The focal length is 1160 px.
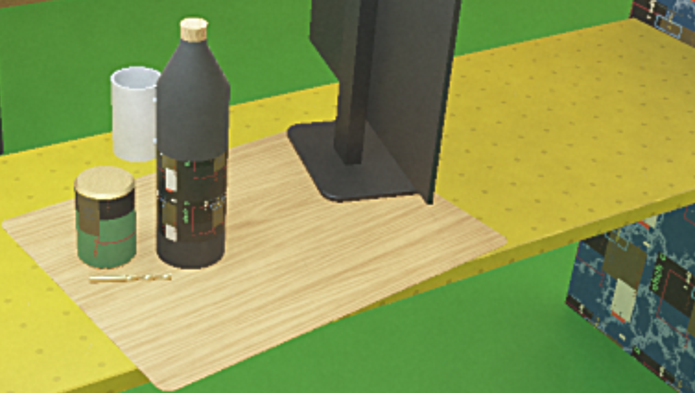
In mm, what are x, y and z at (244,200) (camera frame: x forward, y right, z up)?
(1586, -142, -5)

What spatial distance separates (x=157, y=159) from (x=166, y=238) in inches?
4.13

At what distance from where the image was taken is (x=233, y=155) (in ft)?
5.535

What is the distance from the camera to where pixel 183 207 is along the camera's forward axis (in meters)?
1.388

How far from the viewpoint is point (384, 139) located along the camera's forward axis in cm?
158.2

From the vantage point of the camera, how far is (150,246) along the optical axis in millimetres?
1472

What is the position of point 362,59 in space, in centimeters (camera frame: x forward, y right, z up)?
(158.7, 2.0, 18.6)

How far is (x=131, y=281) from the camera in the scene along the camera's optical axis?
1.402m

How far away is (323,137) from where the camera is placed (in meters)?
1.736

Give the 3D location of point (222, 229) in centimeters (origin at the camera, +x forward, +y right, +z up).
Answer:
(143.7, -15.6, -4.1)

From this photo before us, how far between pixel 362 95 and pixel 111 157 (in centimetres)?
37.2

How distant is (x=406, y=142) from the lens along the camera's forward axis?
1.505 m

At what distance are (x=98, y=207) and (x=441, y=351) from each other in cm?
122.8

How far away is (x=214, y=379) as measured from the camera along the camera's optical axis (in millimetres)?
2309

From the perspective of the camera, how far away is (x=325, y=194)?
5.249 feet
